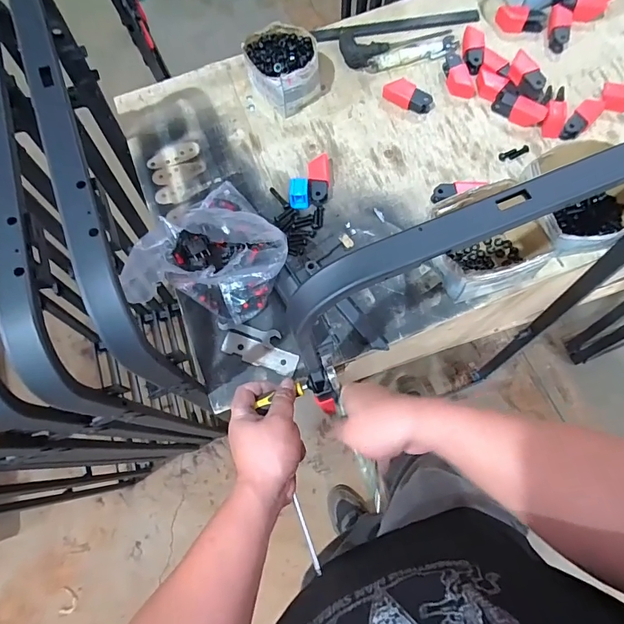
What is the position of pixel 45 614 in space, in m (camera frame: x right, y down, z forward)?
(-0.777, 0.883, 1.210)

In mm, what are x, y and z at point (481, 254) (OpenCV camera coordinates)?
(269, -91, 657)

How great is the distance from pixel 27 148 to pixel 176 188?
330 mm

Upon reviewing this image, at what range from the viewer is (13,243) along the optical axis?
1.167 ft

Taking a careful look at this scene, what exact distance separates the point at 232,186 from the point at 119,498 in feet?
3.60

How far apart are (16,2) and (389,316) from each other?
1.917ft

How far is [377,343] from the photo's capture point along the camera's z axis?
0.61 metres

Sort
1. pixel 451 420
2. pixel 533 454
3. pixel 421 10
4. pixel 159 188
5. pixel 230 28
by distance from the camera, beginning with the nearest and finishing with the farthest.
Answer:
pixel 533 454 → pixel 451 420 → pixel 159 188 → pixel 421 10 → pixel 230 28

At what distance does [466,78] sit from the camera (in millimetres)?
763

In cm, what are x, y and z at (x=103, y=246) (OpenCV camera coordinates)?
(-17.8, -5.6, 35.4)

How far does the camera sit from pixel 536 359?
1.35 meters

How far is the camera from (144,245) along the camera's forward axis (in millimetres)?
611

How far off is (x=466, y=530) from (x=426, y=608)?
0.641 feet

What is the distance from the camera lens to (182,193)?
2.368 feet

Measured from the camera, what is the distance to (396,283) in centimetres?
66.3

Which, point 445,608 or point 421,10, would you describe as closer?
point 445,608

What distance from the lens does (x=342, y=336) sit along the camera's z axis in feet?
2.07

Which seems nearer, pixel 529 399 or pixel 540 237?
pixel 540 237

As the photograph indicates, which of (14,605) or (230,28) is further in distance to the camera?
(230,28)

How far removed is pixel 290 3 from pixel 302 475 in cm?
217.4

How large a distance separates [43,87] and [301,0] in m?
2.18

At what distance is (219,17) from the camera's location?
1.97m

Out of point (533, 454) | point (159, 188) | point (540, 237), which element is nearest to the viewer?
point (533, 454)
